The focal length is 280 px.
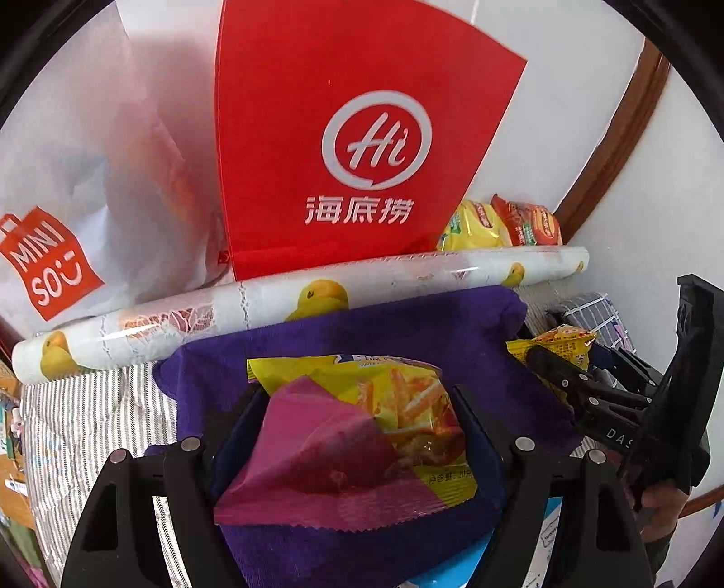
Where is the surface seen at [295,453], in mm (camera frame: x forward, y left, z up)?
(73, 18, -41)

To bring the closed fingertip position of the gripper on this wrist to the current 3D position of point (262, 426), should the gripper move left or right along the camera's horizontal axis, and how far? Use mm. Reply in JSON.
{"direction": "left", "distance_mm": 31}

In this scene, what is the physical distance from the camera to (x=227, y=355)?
0.189 meters

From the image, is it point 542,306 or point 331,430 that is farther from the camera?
point 542,306

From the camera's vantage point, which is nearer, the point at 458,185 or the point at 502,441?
the point at 502,441

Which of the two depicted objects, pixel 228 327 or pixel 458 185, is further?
pixel 458 185

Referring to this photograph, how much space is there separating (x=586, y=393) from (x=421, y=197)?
0.667 feet

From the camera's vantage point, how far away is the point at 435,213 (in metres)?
0.253

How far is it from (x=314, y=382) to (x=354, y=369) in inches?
0.59

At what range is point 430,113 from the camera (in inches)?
6.19

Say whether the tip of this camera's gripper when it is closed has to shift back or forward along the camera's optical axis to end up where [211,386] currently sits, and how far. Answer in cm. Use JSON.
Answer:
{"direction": "forward", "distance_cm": 4.4}

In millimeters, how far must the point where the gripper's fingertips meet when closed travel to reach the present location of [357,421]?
49

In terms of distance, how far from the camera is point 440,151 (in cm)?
19.0

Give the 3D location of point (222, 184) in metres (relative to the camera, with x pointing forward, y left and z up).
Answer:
(0.162, 0.092, 0.091)

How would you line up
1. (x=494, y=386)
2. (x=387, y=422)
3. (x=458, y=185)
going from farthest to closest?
1. (x=494, y=386)
2. (x=458, y=185)
3. (x=387, y=422)

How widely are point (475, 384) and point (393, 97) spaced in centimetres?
25.3

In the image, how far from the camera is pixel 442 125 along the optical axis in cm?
16.8

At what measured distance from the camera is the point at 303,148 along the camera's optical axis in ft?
0.526

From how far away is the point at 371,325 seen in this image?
240 millimetres

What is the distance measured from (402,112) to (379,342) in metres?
0.189

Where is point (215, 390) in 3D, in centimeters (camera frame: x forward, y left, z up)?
(17.4, 10.0, -5.3)

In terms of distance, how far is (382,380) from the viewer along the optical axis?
94 mm

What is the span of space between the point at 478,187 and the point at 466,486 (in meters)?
0.443

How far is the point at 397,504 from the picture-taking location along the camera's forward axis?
7.9 centimetres

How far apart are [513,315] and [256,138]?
295 millimetres

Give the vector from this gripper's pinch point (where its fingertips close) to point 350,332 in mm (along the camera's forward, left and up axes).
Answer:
(102, 4, 20)

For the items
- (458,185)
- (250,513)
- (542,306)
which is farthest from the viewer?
(542,306)
